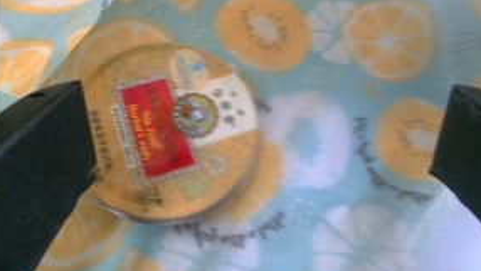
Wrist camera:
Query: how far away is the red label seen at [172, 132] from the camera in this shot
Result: Roughly 133 millimeters.
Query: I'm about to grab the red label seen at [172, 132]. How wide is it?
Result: I'd estimate 14 millimeters.
